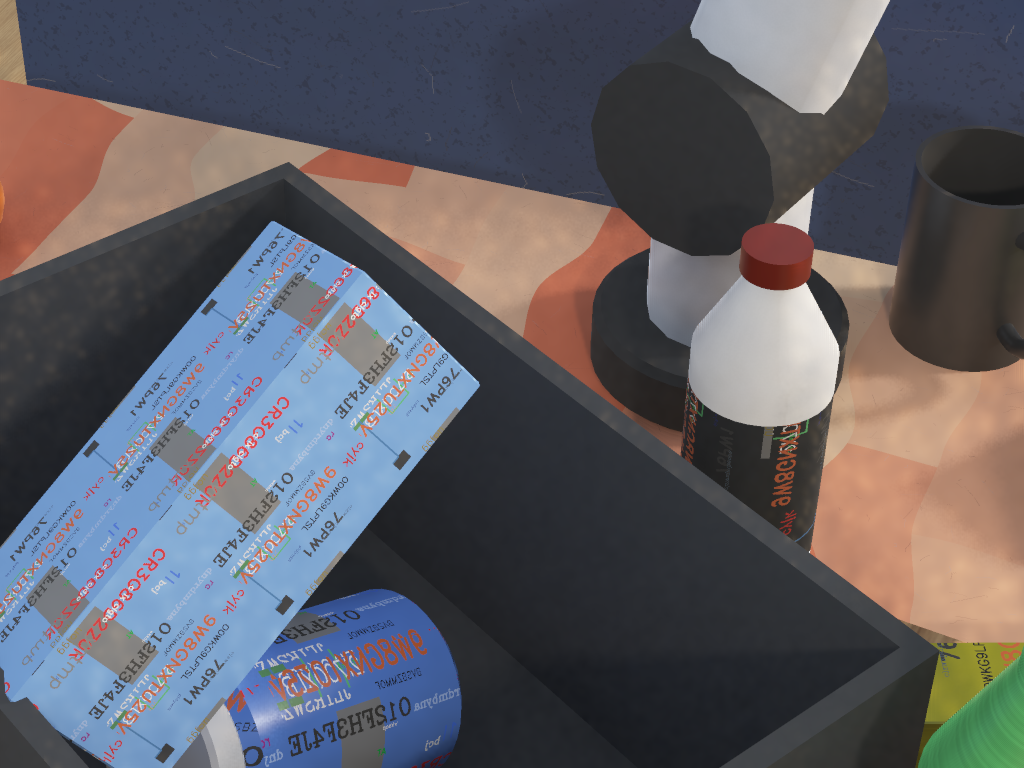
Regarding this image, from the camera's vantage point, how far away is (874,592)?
3.284 feet

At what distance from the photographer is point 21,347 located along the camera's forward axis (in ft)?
2.952

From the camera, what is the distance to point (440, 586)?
98.7 centimetres

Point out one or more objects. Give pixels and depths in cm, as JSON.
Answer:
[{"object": "box", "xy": [217, 500], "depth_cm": 72.7}]

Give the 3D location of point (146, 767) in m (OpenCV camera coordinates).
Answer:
(-0.125, 0.132, 0.746)

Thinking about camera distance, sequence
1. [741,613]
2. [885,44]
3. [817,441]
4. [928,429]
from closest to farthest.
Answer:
[741,613] → [817,441] → [928,429] → [885,44]

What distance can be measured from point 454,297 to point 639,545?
129 millimetres

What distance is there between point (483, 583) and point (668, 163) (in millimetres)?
214

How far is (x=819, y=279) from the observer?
1130mm

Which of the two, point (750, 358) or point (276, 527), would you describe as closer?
point (276, 527)

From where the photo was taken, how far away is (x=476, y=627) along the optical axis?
0.973 meters

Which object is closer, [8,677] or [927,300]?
[8,677]

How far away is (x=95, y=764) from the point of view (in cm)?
90.6

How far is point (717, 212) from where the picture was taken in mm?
1004

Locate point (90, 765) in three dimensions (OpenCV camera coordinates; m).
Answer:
(-0.175, 0.159, 0.906)

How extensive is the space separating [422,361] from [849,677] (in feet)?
0.614

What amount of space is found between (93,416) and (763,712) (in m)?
0.324

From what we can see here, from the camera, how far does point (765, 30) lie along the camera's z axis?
0.955 m
